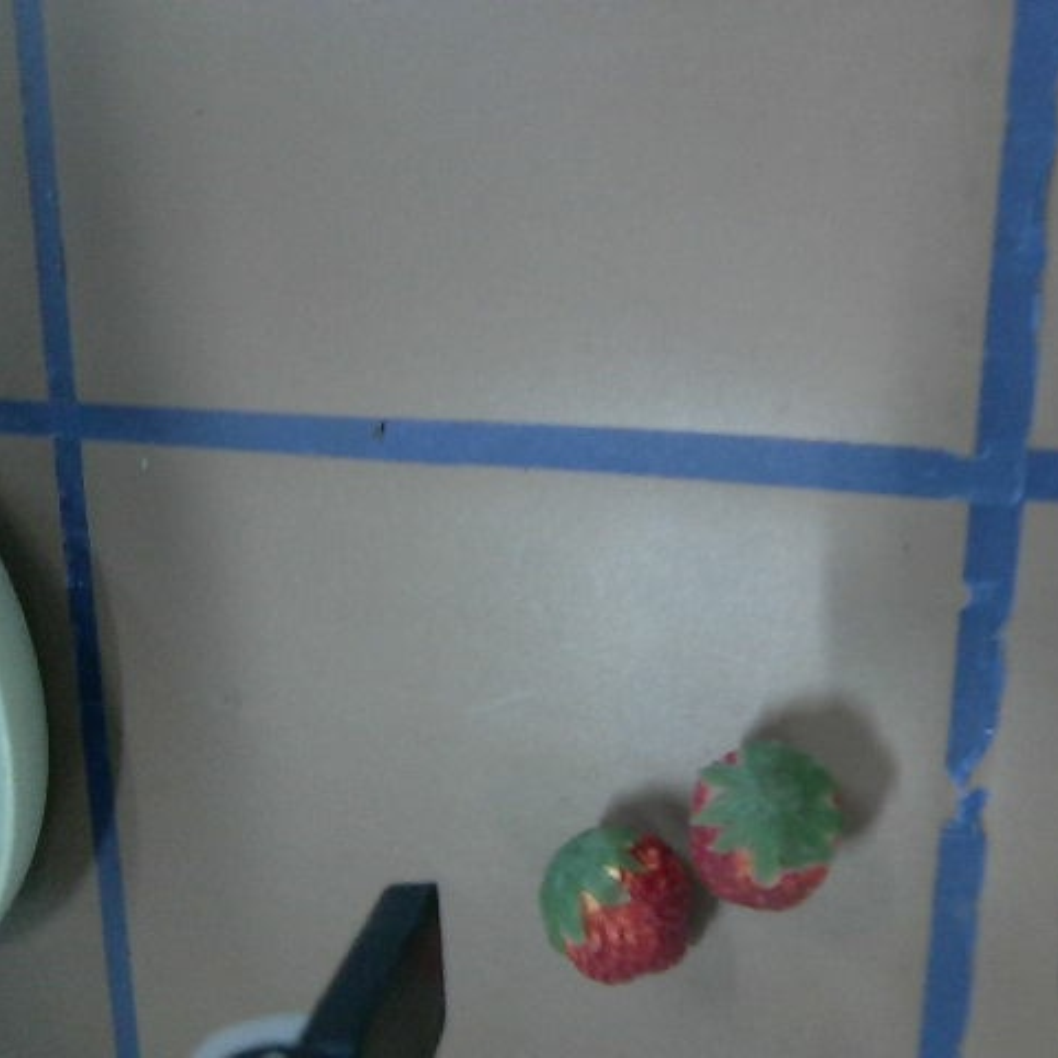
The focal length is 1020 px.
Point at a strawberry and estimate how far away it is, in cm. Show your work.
Location: (613, 893)
Edges: (616, 827), (616, 981)
Apparent size = 981 - 827 = 154 px
Real size: about 3.1 cm
Distance from the camera = focal length * real size / apparent size = 1020 * 3.1 / 154 = 20.5 cm
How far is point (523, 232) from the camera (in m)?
0.22
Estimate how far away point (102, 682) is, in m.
0.28
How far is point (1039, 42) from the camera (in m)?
0.18
